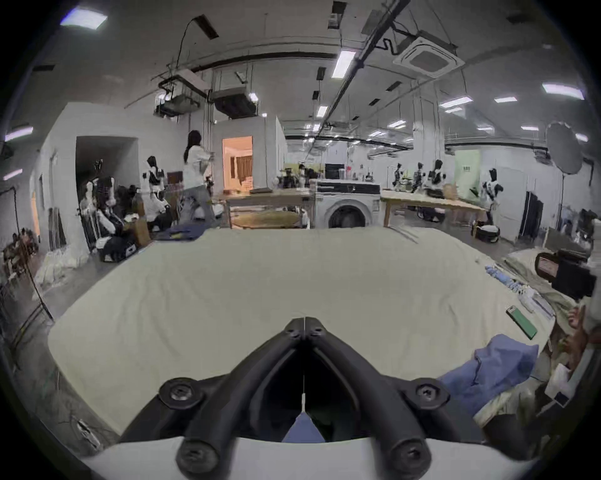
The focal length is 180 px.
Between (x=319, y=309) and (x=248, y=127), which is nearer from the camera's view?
(x=319, y=309)

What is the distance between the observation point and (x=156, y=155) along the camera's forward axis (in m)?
3.554

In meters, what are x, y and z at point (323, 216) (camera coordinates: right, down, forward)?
(0.201, -0.213, 1.545)

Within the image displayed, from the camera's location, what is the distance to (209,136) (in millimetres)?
5084

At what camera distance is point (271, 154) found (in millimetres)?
5819

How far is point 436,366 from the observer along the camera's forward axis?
0.773 ft

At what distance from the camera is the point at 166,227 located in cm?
291.9

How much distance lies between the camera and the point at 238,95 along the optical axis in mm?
3723

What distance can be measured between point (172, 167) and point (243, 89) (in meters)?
3.153

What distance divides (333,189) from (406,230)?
0.683m

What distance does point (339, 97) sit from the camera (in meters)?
4.736

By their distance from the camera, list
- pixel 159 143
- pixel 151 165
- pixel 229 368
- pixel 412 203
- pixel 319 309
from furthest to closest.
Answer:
pixel 159 143 > pixel 151 165 > pixel 412 203 > pixel 319 309 > pixel 229 368

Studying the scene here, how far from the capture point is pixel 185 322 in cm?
35.8

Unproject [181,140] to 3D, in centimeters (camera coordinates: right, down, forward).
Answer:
(-398.3, -333.0, 445.1)

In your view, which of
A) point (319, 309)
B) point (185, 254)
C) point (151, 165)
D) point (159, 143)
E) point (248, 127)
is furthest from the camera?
point (248, 127)

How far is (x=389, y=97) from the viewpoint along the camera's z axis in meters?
6.116

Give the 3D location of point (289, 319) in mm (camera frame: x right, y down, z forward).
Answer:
(-28, 192, 405)

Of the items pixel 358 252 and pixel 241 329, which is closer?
pixel 241 329

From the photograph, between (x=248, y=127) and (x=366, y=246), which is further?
(x=248, y=127)

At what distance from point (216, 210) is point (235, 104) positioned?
343.6cm

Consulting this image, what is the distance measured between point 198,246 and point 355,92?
9458 millimetres

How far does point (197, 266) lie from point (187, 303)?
0.228m

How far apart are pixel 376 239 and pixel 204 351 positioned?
0.919 m
